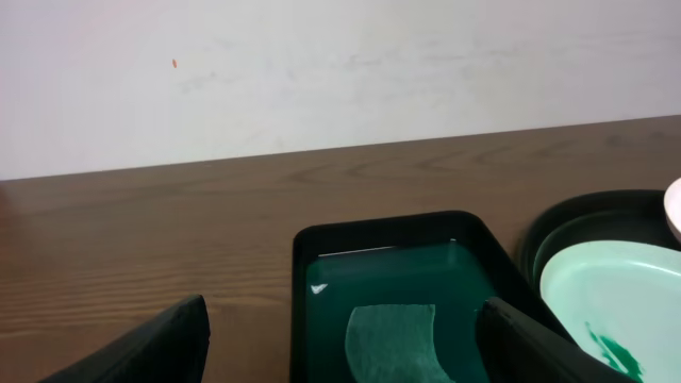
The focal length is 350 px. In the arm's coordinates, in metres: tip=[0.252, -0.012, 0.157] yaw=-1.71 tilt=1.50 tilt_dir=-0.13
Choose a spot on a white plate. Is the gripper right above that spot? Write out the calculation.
White plate: at (611, 280)
Where the gripper would land: below the picture
Gap right in the picture ≈ 0.233 m
Gap up in the picture ≈ 0.162 m
Picture right, in the arm's axes = (cos(yaw), sin(yaw)) = (cos(-1.71), sin(-1.71)) = (-0.139, -0.990)
Picture up, in the arm's axes = (-sin(yaw), cos(yaw)) = (0.990, -0.139)
Move = gap right × picture right + gap up × picture up = 0.233 × (-0.139, -0.990) + 0.162 × (0.990, -0.139) = (0.128, -0.253) m
Goal = tip + move = (0.252, -0.012) + (0.128, -0.253) = (0.380, -0.265) m
Length of the move = √(0.128² + (-0.253)²) = 0.284 m
Lined up (within 0.02 m)? 0.284 ≥ 0.02, so no
